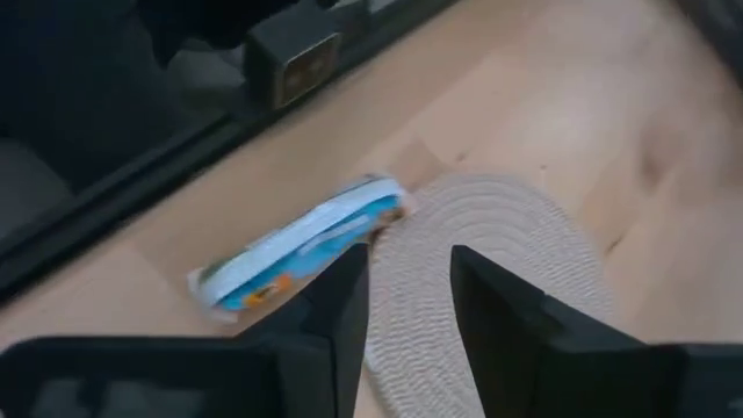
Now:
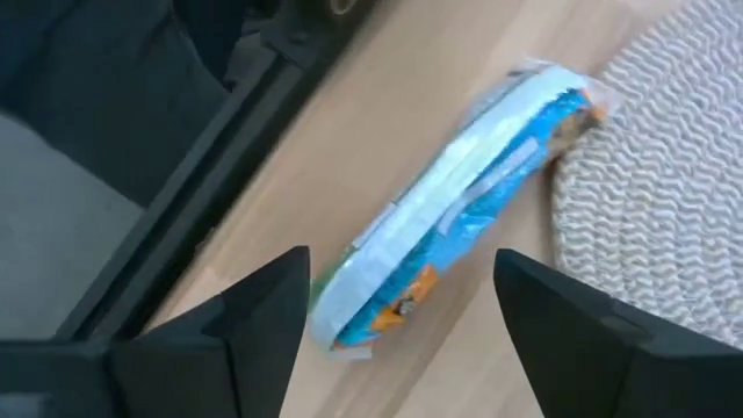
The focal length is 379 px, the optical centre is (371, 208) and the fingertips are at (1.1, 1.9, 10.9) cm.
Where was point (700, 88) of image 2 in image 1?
[460, 214]
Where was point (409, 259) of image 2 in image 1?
[276, 265]
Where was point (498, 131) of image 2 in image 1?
[349, 205]
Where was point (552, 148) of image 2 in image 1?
[376, 223]
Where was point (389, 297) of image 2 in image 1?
[259, 285]
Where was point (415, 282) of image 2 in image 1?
[275, 281]
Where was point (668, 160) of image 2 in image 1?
[434, 248]
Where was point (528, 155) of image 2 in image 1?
[362, 223]
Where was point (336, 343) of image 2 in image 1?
[216, 304]
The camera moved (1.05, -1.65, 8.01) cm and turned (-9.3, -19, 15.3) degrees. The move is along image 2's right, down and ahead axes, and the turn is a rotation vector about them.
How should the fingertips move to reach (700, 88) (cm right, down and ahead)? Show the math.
Same point in image 1: (460, 214)
Lens distortion: small
With the camera's turn undone = (460, 214) rotated by (9.3, 19, -15.3) degrees = (600, 102)
Parallax in x = 600 - 700 = -100 px
Pixels from centre = 600 - 371 = 229 px
Depth = (focal length · move right - pixels from centre · move ahead) / parallax = (379 · 1.05 - 229 · 8.01) / (-100) = (397.95 - 1834.29) / (-100) = -1436.34 / (-100) = 14.4 cm
Right of the camera ≈ 12.7 cm
Down from the camera ≈ -4.6 cm
Offset = (right, down, depth) - fingertips = (12.7, -4.6, 14.4) - (1.1, 1.9, 10.9) = (11.6, -6.5, 3.5) cm
Between the fingers? no
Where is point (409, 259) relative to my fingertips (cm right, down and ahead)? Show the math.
Same point in image 1: (276, 265)
Lens distortion: small
With the camera's turn undone = (276, 265) rotated by (9.3, 19, -15.3) degrees = (412, 208)
Parallax in y = 208 - 259 = -51 px
Pixels from centre = 208 - 208 = 0 px
Depth = (focal length · move down - pixels from centre · move ahead) / parallax = (379 · (-1.65) - 0 · 8.01) / (-51) = (-625.35 - 0) / (-51) = -625.35 / (-51) = 12.3 cm
Right of the camera = (x - centre x) · depth / focal length = (409 - 371) · 12.3 / 379 = 1.2 cm
Down from the camera = (y - centre y) · depth / focal length = (259 - 208) · 12.3 / 379 = 1.7 cm
Offset = (right, down, depth) - fingertips = (1.2, 1.7, 12.3) - (1.1, 1.9, 10.9) = (0.1, -0.2, 1.4) cm
Between the fingers? maybe
